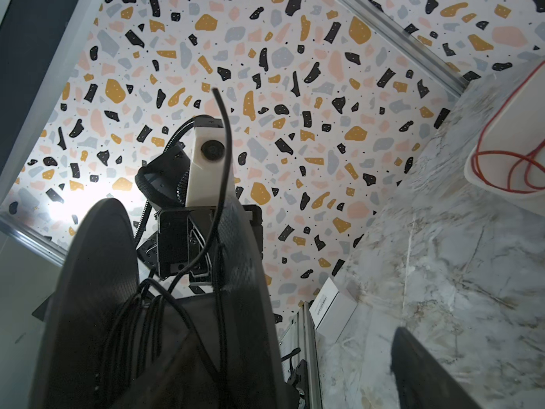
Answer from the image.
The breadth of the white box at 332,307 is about 0.087 meters.
